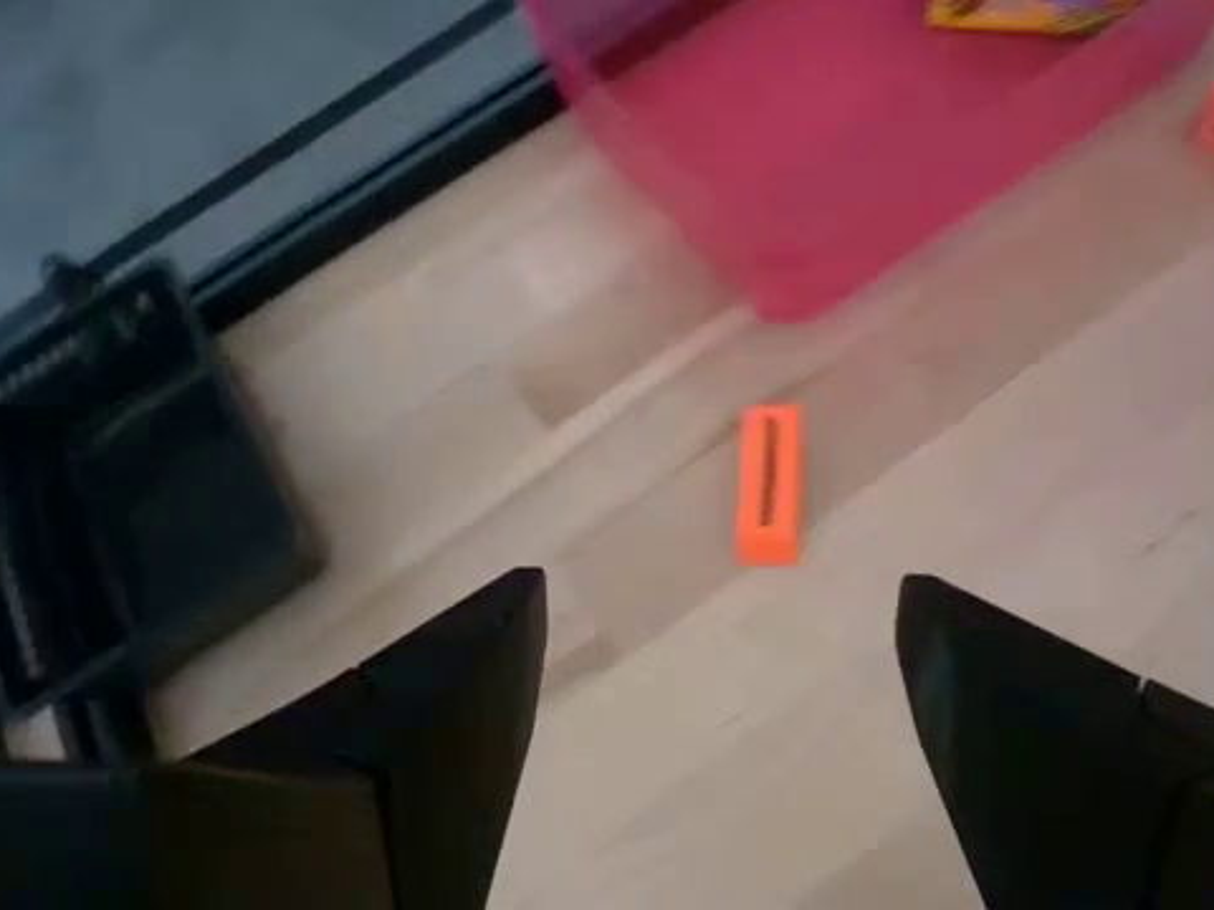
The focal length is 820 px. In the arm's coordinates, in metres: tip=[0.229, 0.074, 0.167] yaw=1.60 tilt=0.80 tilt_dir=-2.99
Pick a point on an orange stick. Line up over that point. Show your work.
Orange stick: at (772, 420)
Spot straight below the gripper: (743, 754)
Offset right in the picture ~ 0.016 m
Offset up in the picture ~ 0.118 m
Picture right, in the arm's axes = (cos(yaw), sin(yaw)) = (cos(1.60), sin(1.60)) = (-0.029, 1.000)
Picture up, in the arm's axes = (-sin(yaw), cos(yaw)) = (-1.000, -0.029)
Move = offset right * picture right + offset up * picture up = 0.016 * (-0.029, 1.000) + 0.118 * (-1.000, -0.029) = (-0.118, 0.013) m
New position = tip + move = (0.229, 0.074) + (-0.118, 0.013) = (0.111, 0.087) m
Distance to move = sqrt((-0.118)**2 + 0.013**2) = 0.119 m
Already lined up (within 0.02 m)? 0.119 >= 0.02, so no
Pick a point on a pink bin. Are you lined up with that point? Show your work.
Pink bin: at (813, 122)
Spot straight below the gripper: (743, 754)
Offset right in the picture ~ 0.045 m
Offset up in the picture ~ 0.272 m
Picture right, in the arm's axes = (cos(yaw), sin(yaw)) = (cos(1.60), sin(1.60)) = (-0.029, 1.000)
Picture up, in the arm's axes = (-sin(yaw), cos(yaw)) = (-1.000, -0.029)
Move = offset right * picture right + offset up * picture up = 0.045 * (-0.029, 1.000) + 0.272 * (-1.000, -0.029) = (-0.273, 0.037) m
New position = tip + move = (0.229, 0.074) + (-0.273, 0.037) = (-0.044, 0.111) m
Distance to move = sqrt((-0.273)**2 + 0.037**2) = 0.275 m
Lined up (within 0.02 m)? 0.275 >= 0.02, so no
